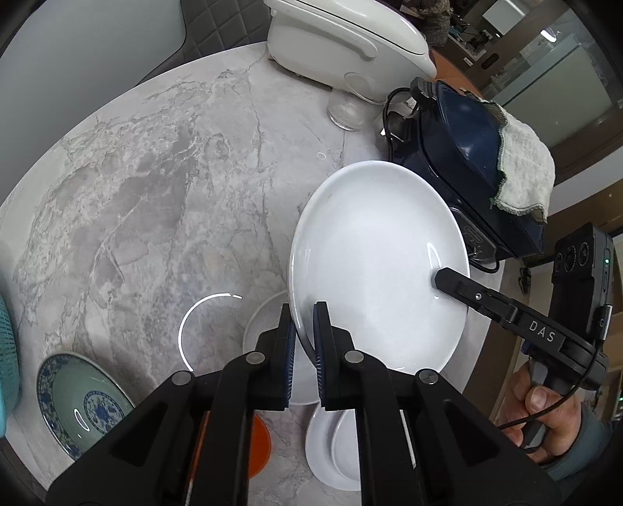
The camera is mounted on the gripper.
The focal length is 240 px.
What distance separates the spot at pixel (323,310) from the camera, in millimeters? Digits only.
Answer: 111
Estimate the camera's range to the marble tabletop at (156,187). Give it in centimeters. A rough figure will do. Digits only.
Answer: 25
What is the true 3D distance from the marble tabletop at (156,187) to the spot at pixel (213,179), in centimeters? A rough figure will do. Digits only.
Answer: 8
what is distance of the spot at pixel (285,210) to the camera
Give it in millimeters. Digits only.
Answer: 298
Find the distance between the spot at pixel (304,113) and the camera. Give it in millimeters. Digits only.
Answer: 361
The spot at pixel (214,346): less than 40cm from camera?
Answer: Yes.
